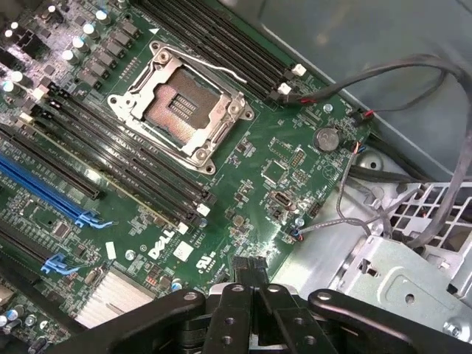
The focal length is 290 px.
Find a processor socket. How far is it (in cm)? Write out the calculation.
Location: (178, 105)
Edges: (141, 73), (227, 134)
Apparent size = √((227 − 141)² + (134 − 73)²) = 105 px
True size ≈ 8.4 cm
Distance = focal length × true size / apparent size = 290 × 8.4 / 105 = 23.2 cm
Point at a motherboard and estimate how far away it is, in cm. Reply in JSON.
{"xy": [158, 161], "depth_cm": 22.9}
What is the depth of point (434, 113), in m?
0.207
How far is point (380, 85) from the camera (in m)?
0.216
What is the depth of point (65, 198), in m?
0.223
